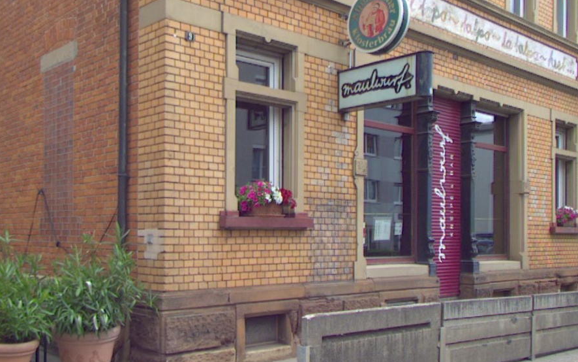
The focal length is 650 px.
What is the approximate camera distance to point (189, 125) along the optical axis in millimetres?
6855

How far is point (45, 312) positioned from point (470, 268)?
24.4 feet

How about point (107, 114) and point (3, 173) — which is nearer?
point (107, 114)

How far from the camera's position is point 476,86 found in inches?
438

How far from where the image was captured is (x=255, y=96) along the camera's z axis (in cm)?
762

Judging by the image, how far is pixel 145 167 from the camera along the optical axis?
6.90 metres

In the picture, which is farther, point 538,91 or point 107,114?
point 538,91

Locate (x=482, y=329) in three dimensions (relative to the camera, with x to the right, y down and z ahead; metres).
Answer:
(2.16, 1.62, 7.56)

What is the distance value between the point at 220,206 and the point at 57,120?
2877mm

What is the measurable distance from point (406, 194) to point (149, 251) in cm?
494

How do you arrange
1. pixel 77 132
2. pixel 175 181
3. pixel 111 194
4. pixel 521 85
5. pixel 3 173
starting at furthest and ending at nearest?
pixel 521 85 > pixel 3 173 > pixel 77 132 > pixel 111 194 > pixel 175 181

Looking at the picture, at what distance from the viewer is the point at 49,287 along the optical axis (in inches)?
233

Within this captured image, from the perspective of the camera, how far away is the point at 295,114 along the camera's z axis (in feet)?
26.6

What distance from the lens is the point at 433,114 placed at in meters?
10.2

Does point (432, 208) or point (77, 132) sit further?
point (432, 208)

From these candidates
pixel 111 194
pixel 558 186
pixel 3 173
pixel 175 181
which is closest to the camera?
pixel 175 181

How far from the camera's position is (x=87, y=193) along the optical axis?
778cm

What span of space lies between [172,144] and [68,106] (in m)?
2.33

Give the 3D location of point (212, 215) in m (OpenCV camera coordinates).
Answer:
(-0.84, 0.37, 7.04)

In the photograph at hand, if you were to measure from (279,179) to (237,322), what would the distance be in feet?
6.28

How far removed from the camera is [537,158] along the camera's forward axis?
12695 mm

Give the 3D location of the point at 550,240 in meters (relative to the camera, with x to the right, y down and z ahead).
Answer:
(4.89, 1.10, 12.95)

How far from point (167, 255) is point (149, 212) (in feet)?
1.70
